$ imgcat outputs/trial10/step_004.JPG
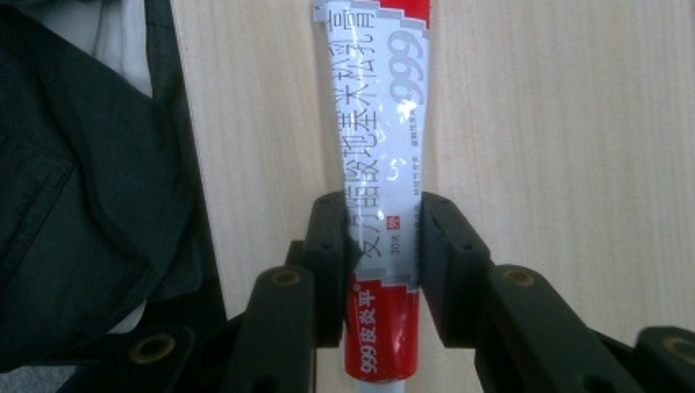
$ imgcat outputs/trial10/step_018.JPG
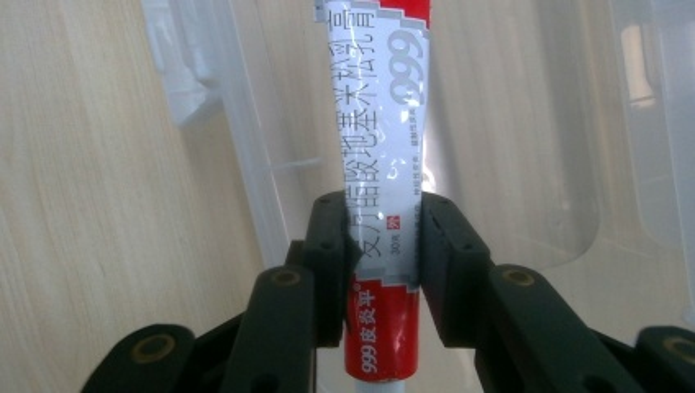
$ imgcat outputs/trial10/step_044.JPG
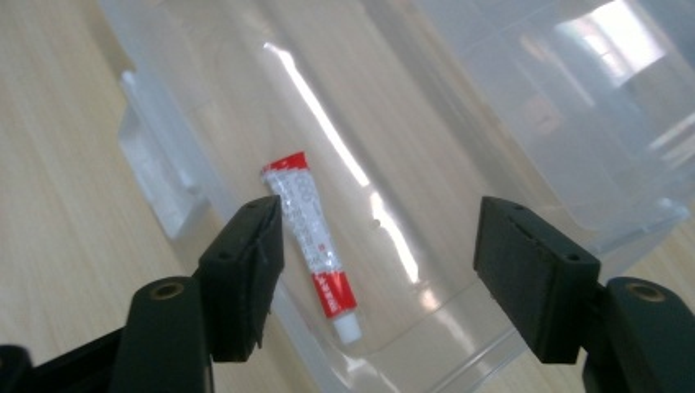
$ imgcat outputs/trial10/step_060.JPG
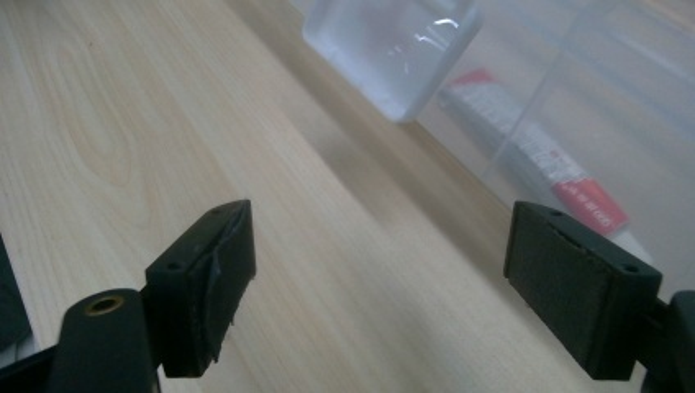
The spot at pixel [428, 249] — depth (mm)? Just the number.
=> 170
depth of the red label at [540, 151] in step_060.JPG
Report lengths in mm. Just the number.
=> 173
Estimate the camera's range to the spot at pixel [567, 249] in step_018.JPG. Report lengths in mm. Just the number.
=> 223
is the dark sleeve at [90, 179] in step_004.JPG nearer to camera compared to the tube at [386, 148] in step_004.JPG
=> no
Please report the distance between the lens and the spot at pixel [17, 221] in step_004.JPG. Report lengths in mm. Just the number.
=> 180
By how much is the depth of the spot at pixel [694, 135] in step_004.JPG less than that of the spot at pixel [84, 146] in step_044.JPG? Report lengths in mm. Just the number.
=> 133
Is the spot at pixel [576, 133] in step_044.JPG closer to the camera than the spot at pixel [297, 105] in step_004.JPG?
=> no
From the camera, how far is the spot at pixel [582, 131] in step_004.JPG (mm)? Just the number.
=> 113
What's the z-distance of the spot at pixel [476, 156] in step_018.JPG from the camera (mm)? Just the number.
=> 213
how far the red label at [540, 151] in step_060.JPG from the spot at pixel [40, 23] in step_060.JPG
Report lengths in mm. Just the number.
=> 332
